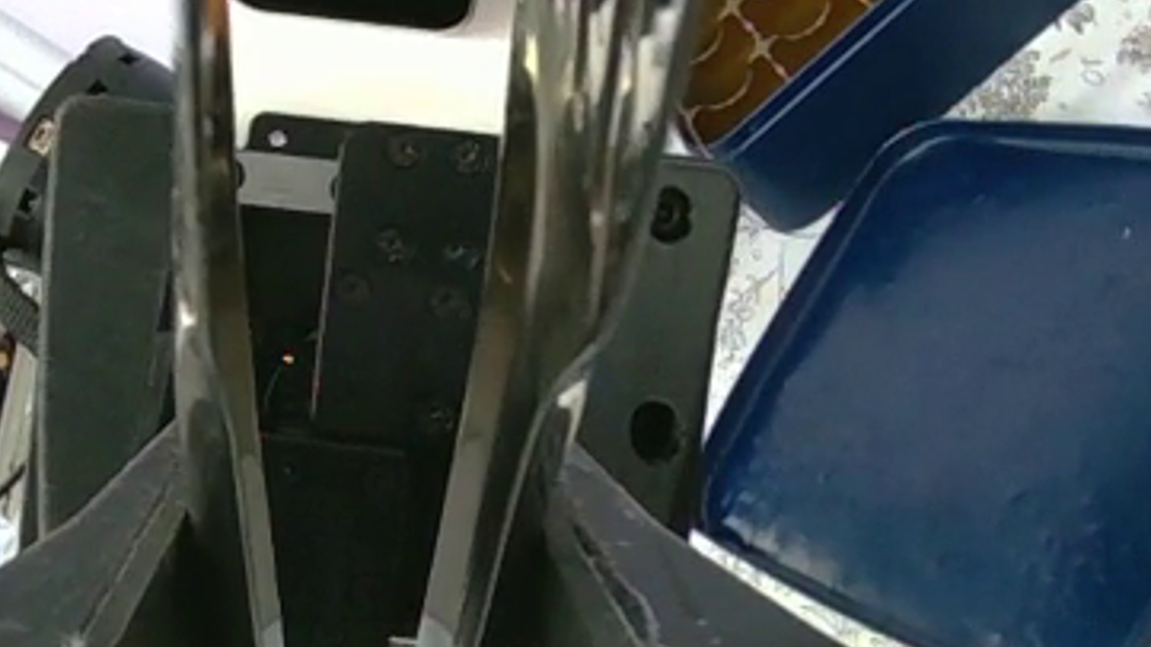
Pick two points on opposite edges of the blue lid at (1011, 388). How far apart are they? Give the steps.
Actual size ~ 18.9 cm
Opposite edges: (882, 630), (1148, 132)
Size in the image = sqrt((1148 - 882)**2 + (630 - 132)**2) = 565 px
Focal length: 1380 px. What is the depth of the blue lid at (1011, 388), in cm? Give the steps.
Distance from the camera = focal length * actual size / size in the image = 1380 * 18.9 / 565 = 46.2 cm
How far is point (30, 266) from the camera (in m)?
0.308
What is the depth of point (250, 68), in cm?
23.1
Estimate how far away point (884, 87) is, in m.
0.536
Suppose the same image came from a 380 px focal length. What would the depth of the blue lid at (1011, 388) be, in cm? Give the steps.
Distance from the camera = focal length * actual size / size in the image = 380 * 18.9 / 565 = 12.7 cm
